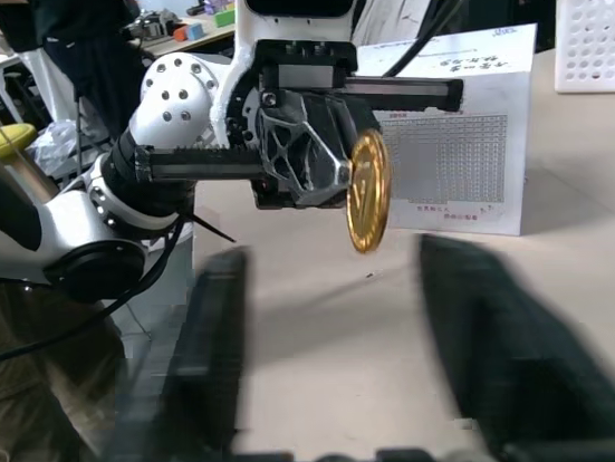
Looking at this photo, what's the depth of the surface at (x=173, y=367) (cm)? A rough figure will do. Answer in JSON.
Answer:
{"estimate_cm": 7}
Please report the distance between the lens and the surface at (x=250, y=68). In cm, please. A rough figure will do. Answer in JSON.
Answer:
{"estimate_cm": 18}
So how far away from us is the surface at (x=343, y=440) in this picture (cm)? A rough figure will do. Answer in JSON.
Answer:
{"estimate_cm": 27}
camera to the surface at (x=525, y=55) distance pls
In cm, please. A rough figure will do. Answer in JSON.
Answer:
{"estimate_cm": 33}
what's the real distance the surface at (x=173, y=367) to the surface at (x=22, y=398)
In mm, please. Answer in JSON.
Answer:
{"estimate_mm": 861}
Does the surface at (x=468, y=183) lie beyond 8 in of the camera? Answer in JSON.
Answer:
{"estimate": true}
